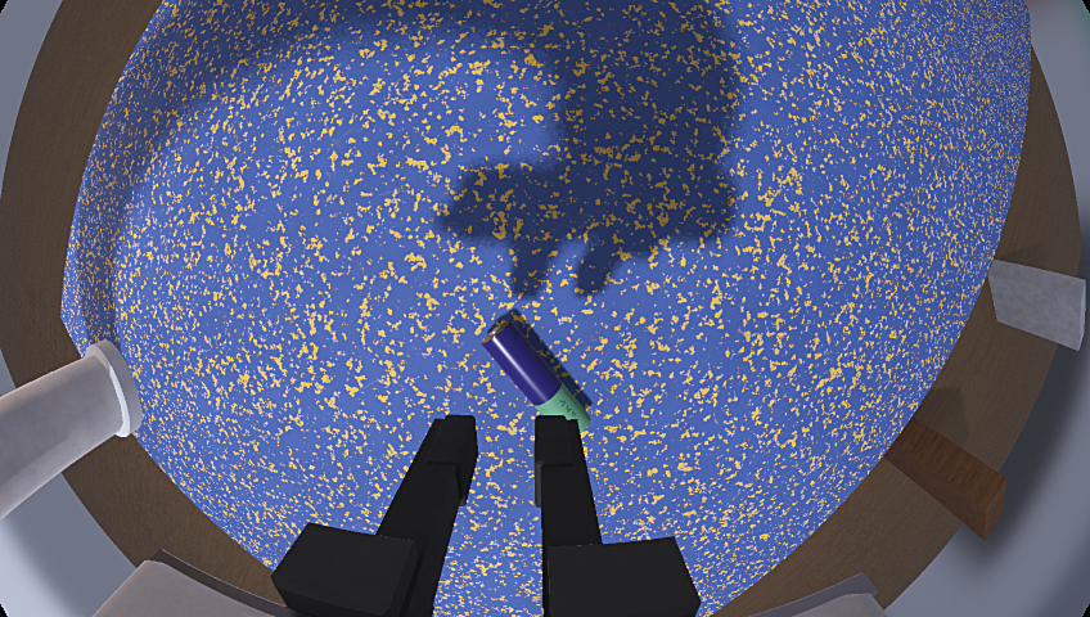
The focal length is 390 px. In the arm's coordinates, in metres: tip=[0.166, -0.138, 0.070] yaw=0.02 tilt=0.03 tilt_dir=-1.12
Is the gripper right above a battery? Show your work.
Battery: at (532, 374)
Spot straight below the gripper: (515, 357)
Offset right in the image ≈ 0.008 m
Offset up in the image ≈ -0.008 m
Image right, in the arm's axes = (cos(yaw), sin(yaw)) = (cos(0.02), sin(0.02)) = (1.000, 0.020)
Image up, in the arm's axes = (-sin(yaw), cos(yaw)) = (-0.020, 1.000)
Move = offset right × image right + offset up × image up = 0.008 × (1.000, 0.020) + (-0.008) × (-0.020, 1.000) = (0.008, -0.008) m
Target = tip + move = (0.166, -0.138) + (0.008, -0.008) = (0.174, -0.146) m
Length of the move = √(0.008² + (-0.008)²) = 0.011 m
Lined up (within 0.02 m)? 0.011 < 0.02, so yes
